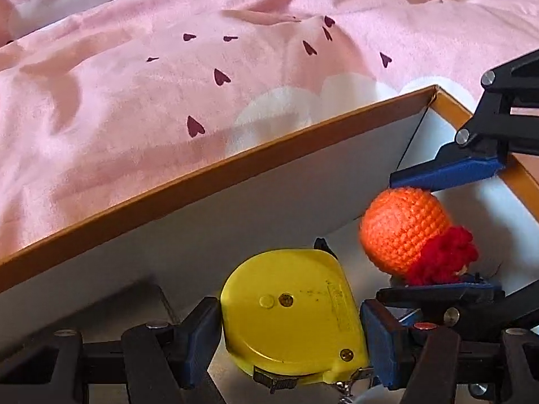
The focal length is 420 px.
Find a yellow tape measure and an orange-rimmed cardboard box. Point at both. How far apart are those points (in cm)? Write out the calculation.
Yellow tape measure: pixel (293, 315), depth ~ 14.0 cm
Orange-rimmed cardboard box: pixel (123, 208), depth ~ 13.8 cm
Gap in the image plane ~ 6.9 cm
Depth gap = 14.0 - 13.8 = 0.2 cm
Distance = sqrt(gap in the image plane**2 + depth gap**2) = sqrt(6.9**2 + 0.2**2) = 6.9 cm
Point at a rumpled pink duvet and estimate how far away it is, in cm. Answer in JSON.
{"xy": [123, 27], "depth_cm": 35.7}
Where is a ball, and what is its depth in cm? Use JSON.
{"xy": [400, 230], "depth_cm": 16.9}
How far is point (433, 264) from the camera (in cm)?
16.0
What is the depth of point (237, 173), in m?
0.163
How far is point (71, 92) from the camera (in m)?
0.280
